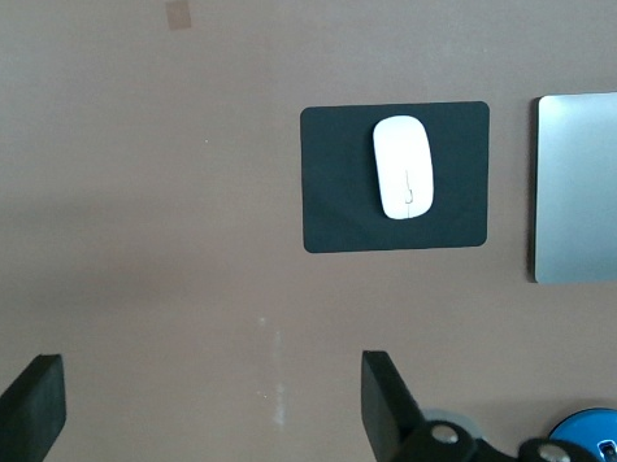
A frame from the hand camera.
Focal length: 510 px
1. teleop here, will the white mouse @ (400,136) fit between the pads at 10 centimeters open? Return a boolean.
True
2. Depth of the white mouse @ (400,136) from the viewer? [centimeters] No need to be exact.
54 centimeters
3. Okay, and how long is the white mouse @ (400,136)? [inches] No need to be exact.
4 inches
